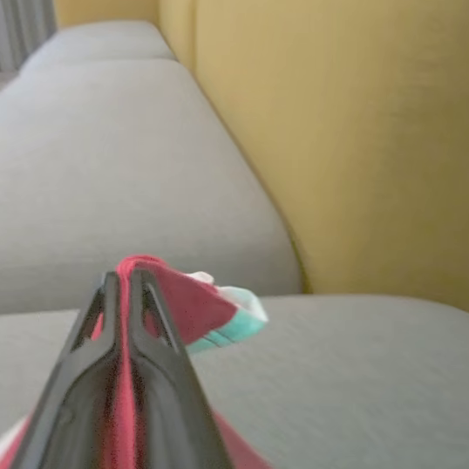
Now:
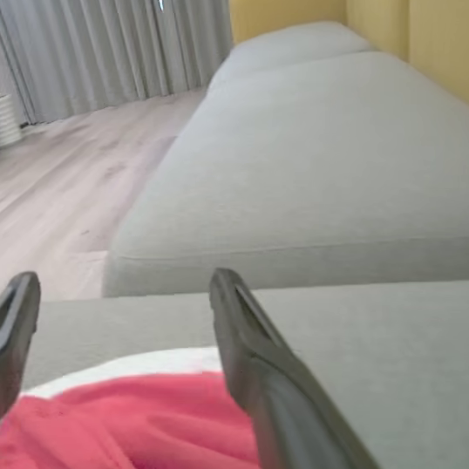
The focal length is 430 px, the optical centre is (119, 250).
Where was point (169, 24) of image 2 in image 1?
out of view
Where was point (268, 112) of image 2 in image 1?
[51, 112]
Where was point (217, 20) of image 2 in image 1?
[45, 1]
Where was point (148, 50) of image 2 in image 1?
out of view
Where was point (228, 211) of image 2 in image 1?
out of view
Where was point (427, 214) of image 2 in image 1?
[148, 235]
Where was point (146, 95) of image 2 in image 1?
out of view
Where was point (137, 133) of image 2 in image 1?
out of view
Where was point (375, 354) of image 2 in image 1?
[26, 404]
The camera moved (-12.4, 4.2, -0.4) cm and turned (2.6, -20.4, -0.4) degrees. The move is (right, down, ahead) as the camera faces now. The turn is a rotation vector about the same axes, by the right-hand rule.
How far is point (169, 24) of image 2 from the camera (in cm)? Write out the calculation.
Same point in image 1: out of view, so can't triangulate
Depth ≈ 327.2 cm
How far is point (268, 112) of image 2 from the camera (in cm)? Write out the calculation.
Same point in image 1: (51, 112)
Lens distortion: small
With the camera's turn undone = (51, 112) rotated by (-2.6, 20.4, 0.4) degrees = (207, 132)
Disparity in x = 207 − 268 = -61 px
Pixels from centre = 207 − 119 = 88 px
Depth = (focal length × move right − pixels from centre × move ahead) ÷ disparity = (430 × (-12.4) − 88 × (-0.4)) ÷ (-61) = (-5332 − (-35.2)) ÷ (-61) = -5296.8 ÷ (-61) = 86.8 cm
